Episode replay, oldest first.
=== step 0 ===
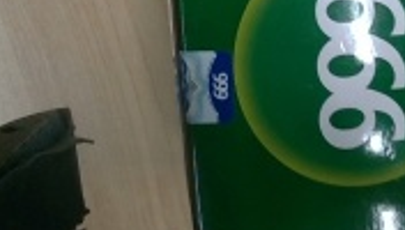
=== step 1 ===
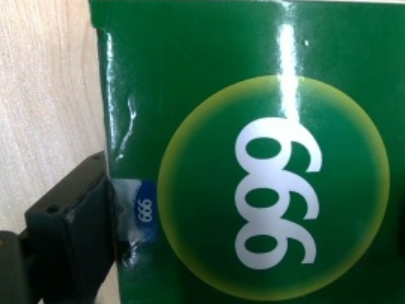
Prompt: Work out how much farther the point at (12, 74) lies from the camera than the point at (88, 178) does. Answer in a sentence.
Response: From the camera, the point at (12, 74) is more distant than the point at (88, 178) by 6.3 centimetres.

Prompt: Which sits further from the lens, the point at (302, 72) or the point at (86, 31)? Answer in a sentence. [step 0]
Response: Comparing how far the point at (86, 31) and the point at (302, 72) are from the camera, the farther is the point at (86, 31).

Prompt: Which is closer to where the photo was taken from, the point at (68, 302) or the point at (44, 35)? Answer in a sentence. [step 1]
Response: For the point at (68, 302) versus the point at (44, 35), closer to the camera is the point at (68, 302).

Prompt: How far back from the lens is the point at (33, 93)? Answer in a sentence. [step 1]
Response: Looking through the camera, the point at (33, 93) is about 14.5 centimetres away.

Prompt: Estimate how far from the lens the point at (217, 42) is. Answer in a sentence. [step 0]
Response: Along the camera's viewing axis, the point at (217, 42) is 10.1 centimetres out.

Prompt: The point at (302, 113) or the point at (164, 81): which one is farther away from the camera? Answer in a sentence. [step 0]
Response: Measured from the camera, the farther of the point at (302, 113) and the point at (164, 81) is the point at (164, 81).

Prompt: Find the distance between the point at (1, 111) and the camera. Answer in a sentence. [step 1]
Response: The range from the camera to the point at (1, 111) is 14.7 centimetres.

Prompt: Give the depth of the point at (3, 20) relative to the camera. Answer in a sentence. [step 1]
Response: Seen from the camera, the point at (3, 20) lies at a depth of 13.8 centimetres.

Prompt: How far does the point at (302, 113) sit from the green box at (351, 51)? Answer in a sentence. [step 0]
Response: The distance of the green box at (351, 51) from the point at (302, 113) is about 1.6 centimetres.

